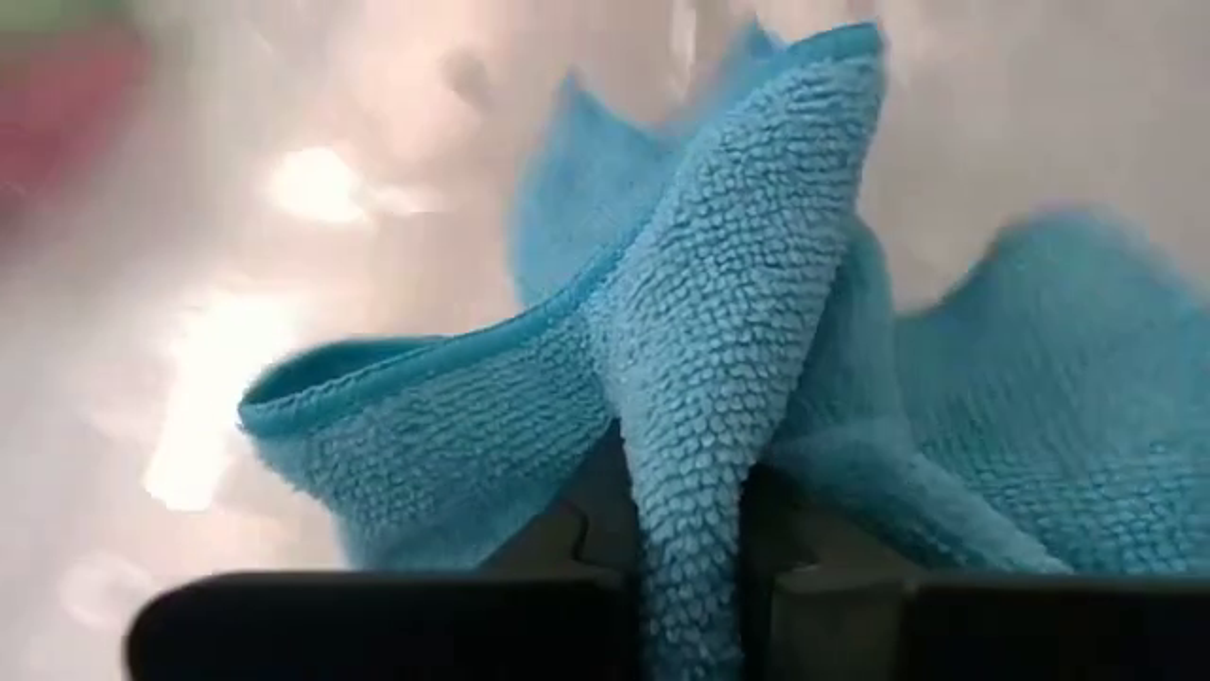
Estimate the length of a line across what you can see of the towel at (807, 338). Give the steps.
Real size ≈ 19.0 cm
Endpoints: (264, 461), (1157, 259)
Size in pixels = √((1157 − 264)² + (461 − 259)²) = 916 px
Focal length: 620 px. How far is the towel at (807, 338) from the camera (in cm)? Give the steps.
Depth = focal length × real size ÷ size in pixels = 620 × 19.0 ÷ 916 = 12.9 cm
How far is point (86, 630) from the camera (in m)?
0.163
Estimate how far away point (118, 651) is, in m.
0.157
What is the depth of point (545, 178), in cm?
19.6
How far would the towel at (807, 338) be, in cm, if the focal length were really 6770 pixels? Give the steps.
Depth = focal length × real size ÷ size in pixels = 6770 × 19.0 ÷ 916 = 140.4 cm
